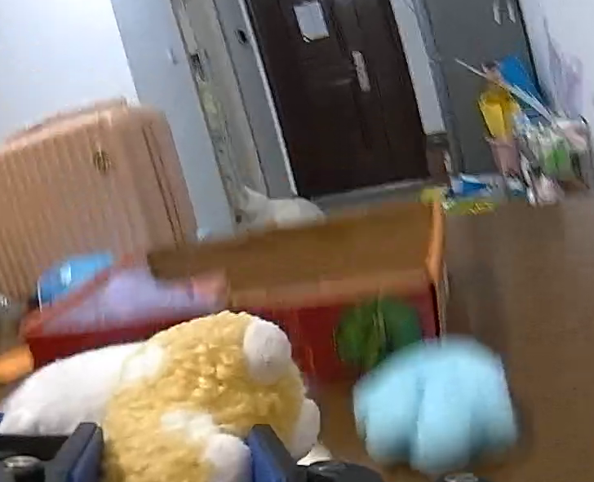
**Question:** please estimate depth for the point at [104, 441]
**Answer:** about 0.4 feet

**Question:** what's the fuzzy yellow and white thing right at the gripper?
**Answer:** a plush toy

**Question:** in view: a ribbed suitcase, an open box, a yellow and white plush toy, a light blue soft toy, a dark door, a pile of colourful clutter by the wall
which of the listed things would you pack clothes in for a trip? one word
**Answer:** suitcase

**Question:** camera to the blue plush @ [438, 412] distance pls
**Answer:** about 1.0 feet

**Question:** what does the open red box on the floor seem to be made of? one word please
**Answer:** cardboard

